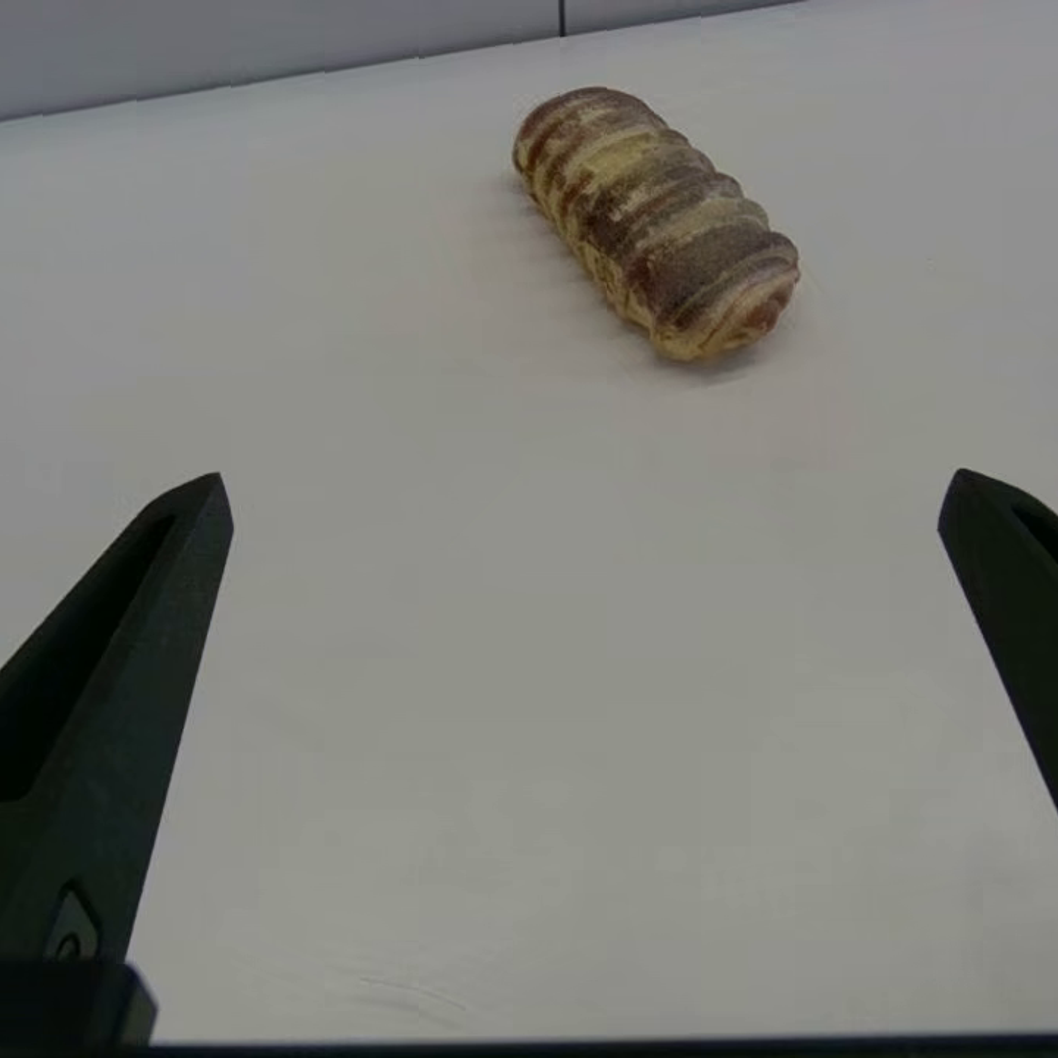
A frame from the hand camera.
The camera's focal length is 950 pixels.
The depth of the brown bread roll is 14.2 inches.
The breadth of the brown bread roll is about 2.5 inches.
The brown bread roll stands 1.8 inches high.
